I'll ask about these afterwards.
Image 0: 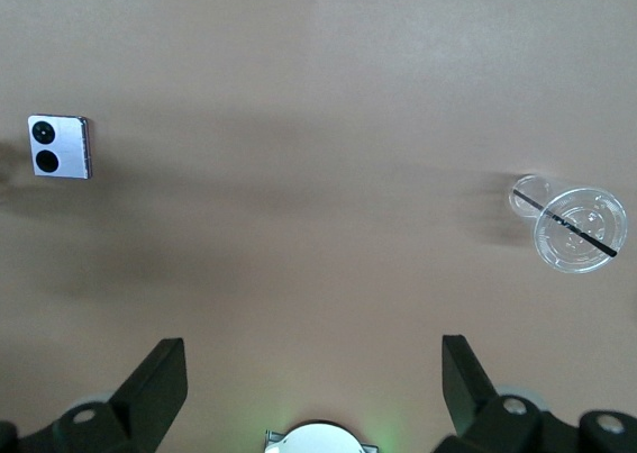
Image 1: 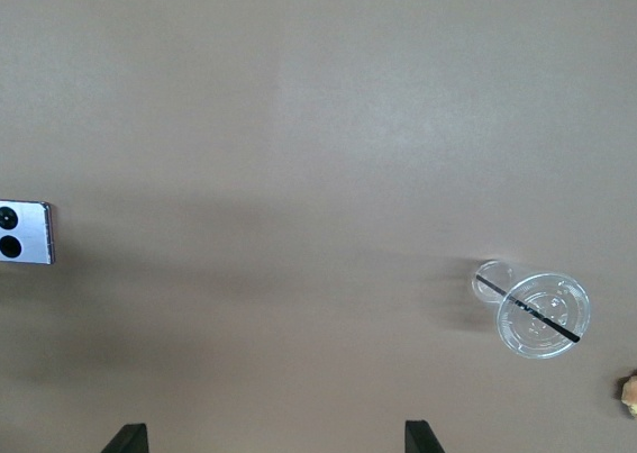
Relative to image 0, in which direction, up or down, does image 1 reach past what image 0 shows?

Up.

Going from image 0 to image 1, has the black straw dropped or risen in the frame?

Dropped.

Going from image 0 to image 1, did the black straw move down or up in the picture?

Down.

